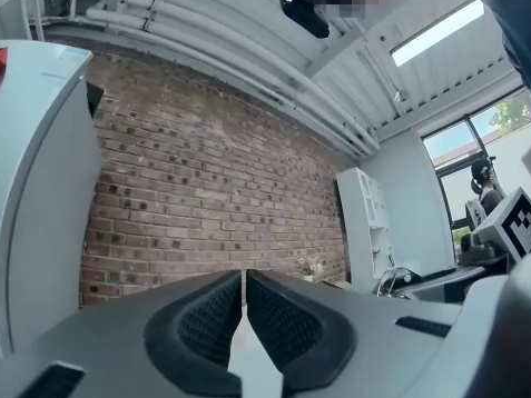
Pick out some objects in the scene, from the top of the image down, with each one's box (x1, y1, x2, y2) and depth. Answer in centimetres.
1. white cabinet: [337, 168, 394, 292]; 167.0 cm
2. potted plant: [299, 259, 323, 282]; 101.4 cm

